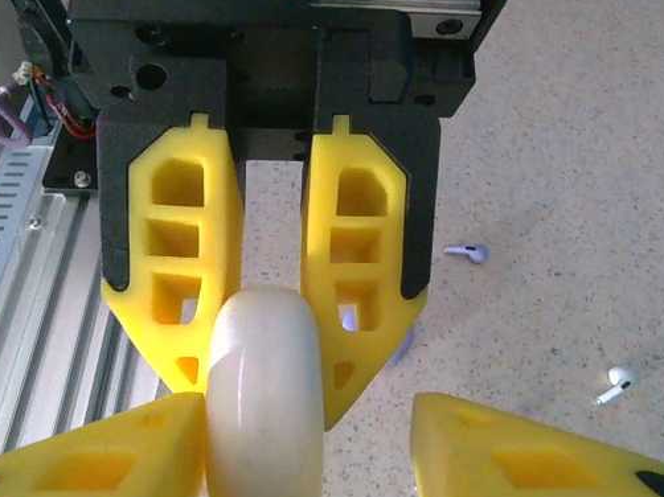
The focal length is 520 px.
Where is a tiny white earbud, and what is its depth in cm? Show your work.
Position in the image: (622, 378)
Edges: (596, 402), (627, 370)
Size in the image = sqrt((627 - 596)**2 + (402 - 370)**2) = 45 px
True size ~ 3.1 cm
Depth = focal length * true size / size in the image = 520 * 3.1 / 45 = 35.8 cm
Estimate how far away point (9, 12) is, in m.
0.563
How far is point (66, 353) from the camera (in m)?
0.362
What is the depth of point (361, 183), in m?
0.108
